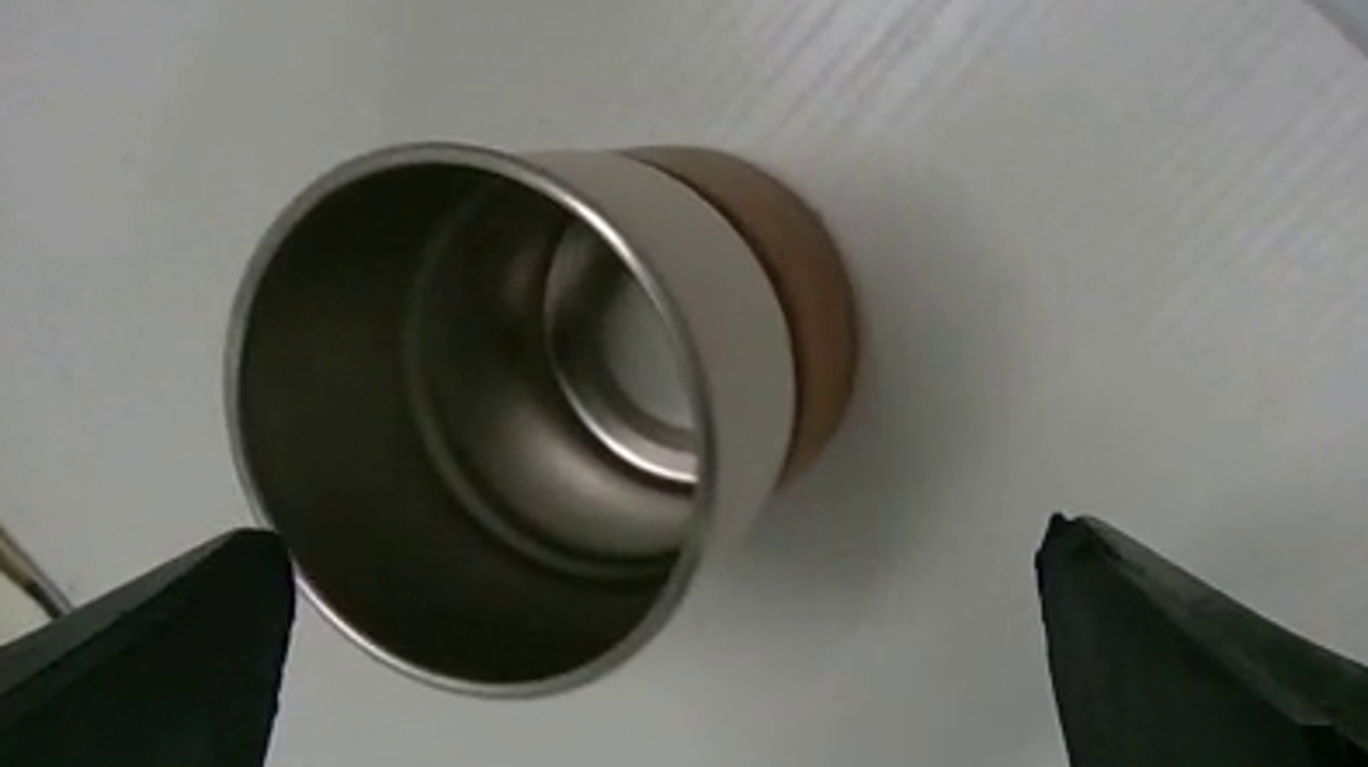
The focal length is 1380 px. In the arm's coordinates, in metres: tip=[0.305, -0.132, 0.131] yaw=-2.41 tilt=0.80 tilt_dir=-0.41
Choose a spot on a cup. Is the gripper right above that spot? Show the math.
Cup: at (532, 376)
Where the gripper would land: (924, 390)
Gap right in the image ≈ -0.072 m
Gap up in the image ≈ 0.001 m
Image right, in the arm's axes = (cos(yaw), sin(yaw)) = (cos(-2.41), sin(-2.41)) = (-0.744, -0.668)
Image up, in the arm's axes = (-sin(yaw), cos(yaw)) = (0.668, -0.744)
Move = gap right × image right + gap up × image up = -0.072 × (-0.744, -0.668) + 0.001 × (0.668, -0.744) = (0.054, 0.047) m
Target = tip + move = (0.305, -0.132) + (0.054, 0.047) = (0.359, -0.085) m
Distance to move = √(0.054² + 0.047²) = 0.072 m
Lined up (within 0.02 m)? 0.072 ≥ 0.02, so no
